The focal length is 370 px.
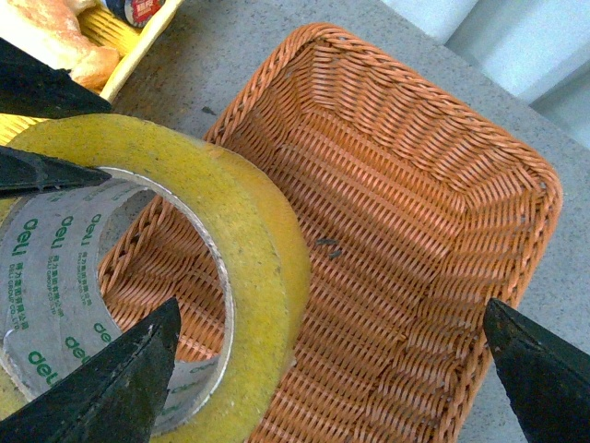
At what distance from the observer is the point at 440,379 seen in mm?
249

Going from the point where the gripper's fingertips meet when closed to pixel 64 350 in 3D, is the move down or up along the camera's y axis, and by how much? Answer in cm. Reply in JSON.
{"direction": "down", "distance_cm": 2.3}

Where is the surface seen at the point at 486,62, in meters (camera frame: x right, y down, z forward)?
(0.199, -0.171, 0.380)

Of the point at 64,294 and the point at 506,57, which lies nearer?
the point at 64,294

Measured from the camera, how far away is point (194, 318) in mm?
271

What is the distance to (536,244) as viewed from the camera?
263mm

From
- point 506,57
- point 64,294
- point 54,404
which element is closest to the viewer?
point 54,404

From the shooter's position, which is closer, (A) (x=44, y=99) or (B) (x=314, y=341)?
(A) (x=44, y=99)

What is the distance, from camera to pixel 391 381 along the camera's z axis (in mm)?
274

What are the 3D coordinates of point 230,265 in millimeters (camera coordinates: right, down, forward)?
(-17, 10, 96)

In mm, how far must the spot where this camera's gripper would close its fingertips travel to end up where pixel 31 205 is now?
98

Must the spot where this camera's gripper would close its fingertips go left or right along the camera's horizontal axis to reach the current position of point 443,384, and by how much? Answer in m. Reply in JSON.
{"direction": "right", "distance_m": 0.092}

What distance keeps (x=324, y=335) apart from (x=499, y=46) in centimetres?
32.7

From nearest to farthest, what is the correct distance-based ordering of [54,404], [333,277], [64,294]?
[54,404]
[64,294]
[333,277]

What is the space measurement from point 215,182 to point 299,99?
23.8cm

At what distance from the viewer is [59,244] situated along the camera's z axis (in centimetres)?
13.4

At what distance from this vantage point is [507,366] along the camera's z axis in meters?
0.086

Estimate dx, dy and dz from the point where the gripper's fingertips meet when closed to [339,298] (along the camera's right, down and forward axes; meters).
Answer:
(0.027, 0.035, 0.190)

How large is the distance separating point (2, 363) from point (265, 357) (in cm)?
8.6

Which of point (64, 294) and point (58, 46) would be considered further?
point (58, 46)

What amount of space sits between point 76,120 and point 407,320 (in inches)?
10.55

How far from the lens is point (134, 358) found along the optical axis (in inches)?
2.85

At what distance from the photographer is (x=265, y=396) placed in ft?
0.317

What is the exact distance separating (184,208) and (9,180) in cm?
3.9

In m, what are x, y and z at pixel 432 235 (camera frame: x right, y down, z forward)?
(0.117, 0.008, 0.312)

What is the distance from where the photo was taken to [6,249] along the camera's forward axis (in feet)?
0.379

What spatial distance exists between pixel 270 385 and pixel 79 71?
0.296m
